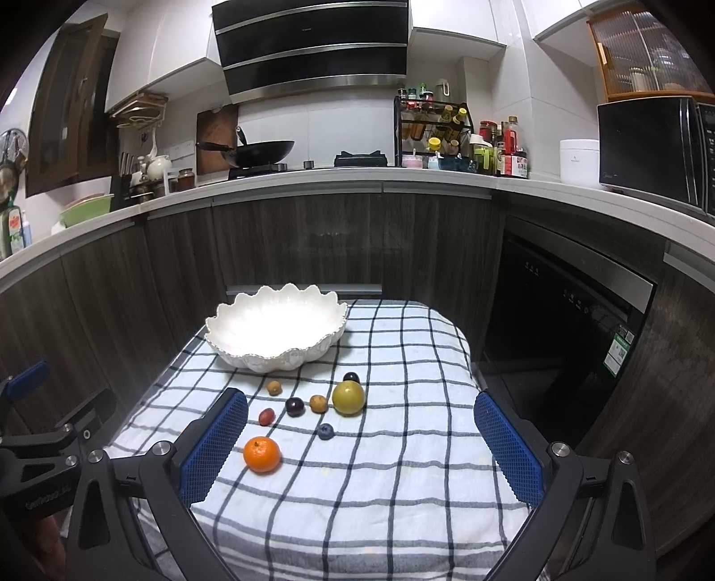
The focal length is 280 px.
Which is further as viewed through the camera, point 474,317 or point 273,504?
point 474,317

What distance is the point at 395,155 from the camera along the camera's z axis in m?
1.154

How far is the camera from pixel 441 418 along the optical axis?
0.350 meters

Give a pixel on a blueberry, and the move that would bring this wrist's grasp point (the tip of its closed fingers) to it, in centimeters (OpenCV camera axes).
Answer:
(326, 431), offset (-4.6, 12.5, 20.2)

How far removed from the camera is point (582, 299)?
420mm

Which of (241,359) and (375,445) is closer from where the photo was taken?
(375,445)

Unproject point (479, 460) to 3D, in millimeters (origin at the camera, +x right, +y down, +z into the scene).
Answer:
(146, 187, 279)

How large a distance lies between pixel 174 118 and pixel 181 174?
41.8 cm

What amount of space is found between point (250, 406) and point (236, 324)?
232 millimetres

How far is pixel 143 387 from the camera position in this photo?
0.865 meters

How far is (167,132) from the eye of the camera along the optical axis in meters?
1.098

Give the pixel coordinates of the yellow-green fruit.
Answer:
[348,398]

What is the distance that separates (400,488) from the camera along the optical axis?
10.25 inches

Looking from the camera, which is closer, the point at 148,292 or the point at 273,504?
the point at 273,504

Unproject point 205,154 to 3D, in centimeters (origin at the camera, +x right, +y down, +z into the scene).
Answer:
(-87.0, -85.8, 118.8)

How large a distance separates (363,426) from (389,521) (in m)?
0.146

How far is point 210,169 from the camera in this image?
1227 mm

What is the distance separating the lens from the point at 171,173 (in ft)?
3.679

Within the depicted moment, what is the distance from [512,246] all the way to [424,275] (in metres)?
0.313
